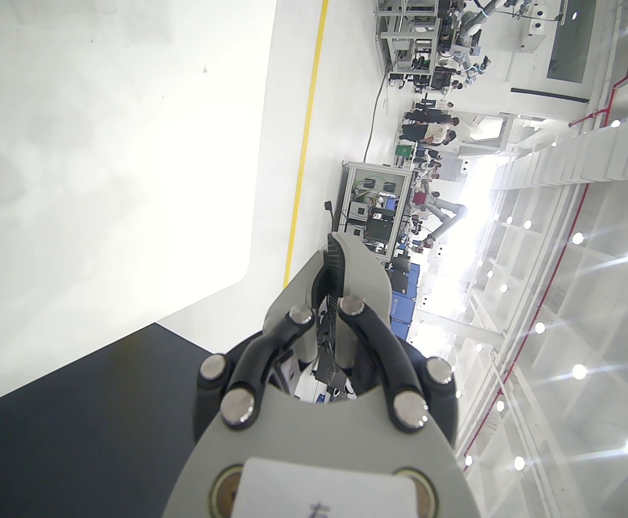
The distance between the lens and pixel (510, 484) is 4.8m.
Comparing pixel (191, 269) with pixel (132, 141), the object at greater depth is pixel (191, 269).
The Euclidean distance from pixel (191, 269) to pixel (132, 141) measures 0.3m.
Of pixel (536, 206) and pixel (563, 376), nearest the camera position is pixel (563, 376).
Pixel (463, 306) sits deeper in the scene than pixel (546, 434), by 3.2m.
